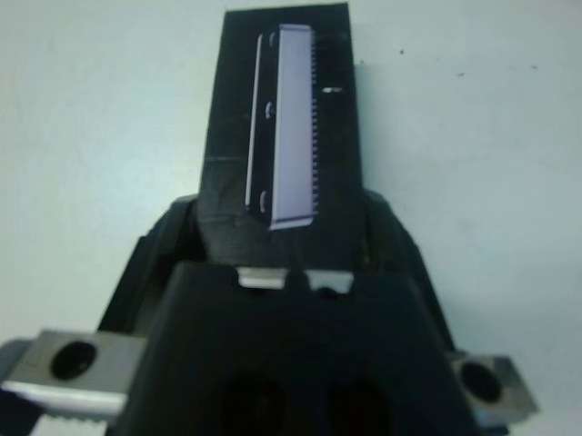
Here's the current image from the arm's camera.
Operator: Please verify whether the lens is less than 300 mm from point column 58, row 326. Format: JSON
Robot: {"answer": true}
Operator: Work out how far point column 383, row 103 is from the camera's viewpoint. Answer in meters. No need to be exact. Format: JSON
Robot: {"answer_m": 0.15}
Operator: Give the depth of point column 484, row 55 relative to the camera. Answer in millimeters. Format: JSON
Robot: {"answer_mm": 145}
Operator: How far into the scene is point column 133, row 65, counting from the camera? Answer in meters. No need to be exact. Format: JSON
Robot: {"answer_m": 0.17}
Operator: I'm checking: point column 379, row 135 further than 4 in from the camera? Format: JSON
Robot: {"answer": true}
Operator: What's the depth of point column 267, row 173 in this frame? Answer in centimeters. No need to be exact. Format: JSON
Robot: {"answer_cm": 10}
